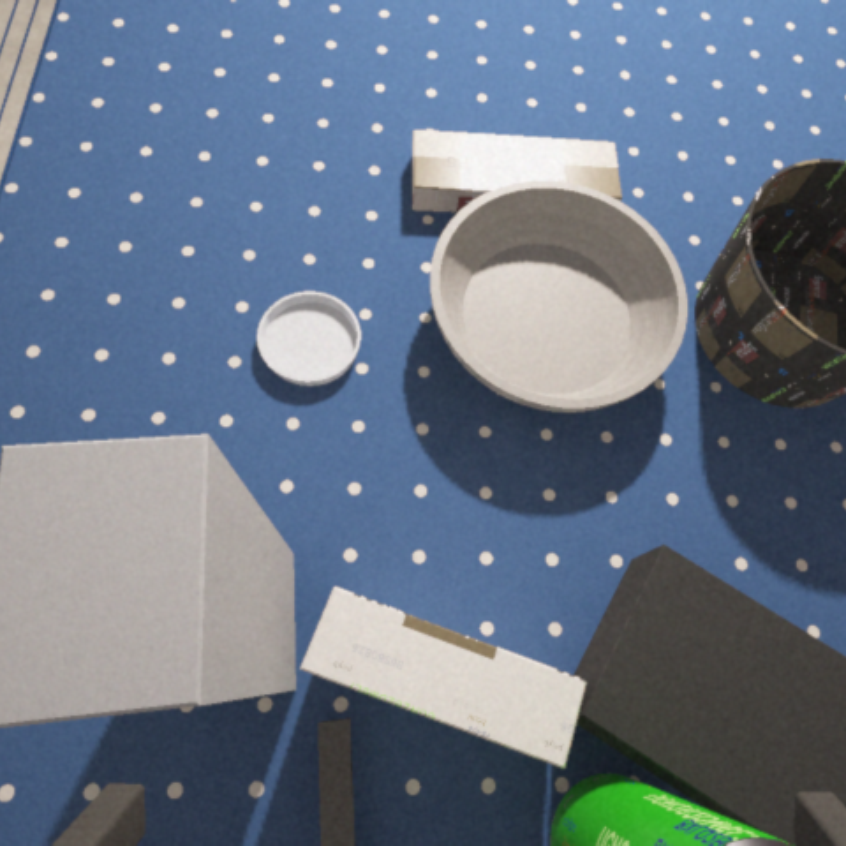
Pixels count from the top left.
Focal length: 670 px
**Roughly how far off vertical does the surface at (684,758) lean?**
about 90 deg

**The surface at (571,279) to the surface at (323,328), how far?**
about 5.6 inches

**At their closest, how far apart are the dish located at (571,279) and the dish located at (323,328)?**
about 1.7 inches

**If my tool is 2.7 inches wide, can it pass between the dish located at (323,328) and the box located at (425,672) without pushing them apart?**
yes

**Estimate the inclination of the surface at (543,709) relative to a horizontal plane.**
about 0 deg

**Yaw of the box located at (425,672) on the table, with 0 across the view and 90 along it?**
about 20 deg

